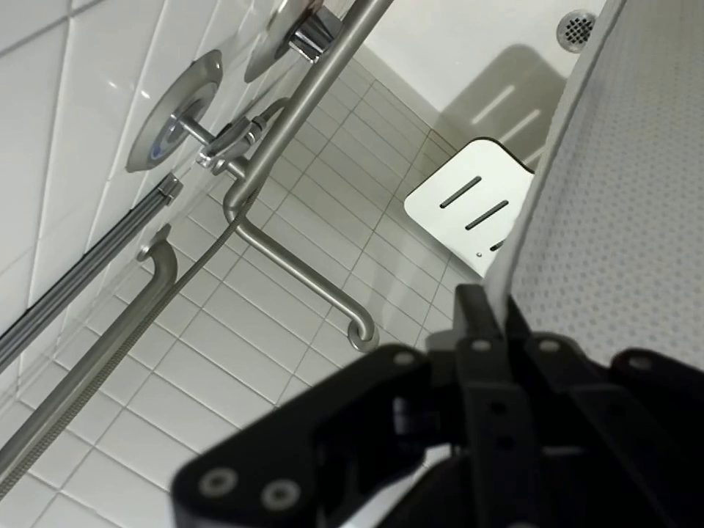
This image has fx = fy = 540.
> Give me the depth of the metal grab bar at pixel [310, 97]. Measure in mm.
About 805 millimetres.
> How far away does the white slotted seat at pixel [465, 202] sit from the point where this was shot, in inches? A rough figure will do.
Approximately 53 inches.
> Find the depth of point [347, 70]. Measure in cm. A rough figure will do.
It's about 160 centimetres away.
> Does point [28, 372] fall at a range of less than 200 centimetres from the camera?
Yes
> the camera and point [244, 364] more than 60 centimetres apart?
Yes
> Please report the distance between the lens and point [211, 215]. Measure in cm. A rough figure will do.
It's roughly 121 centimetres from the lens.
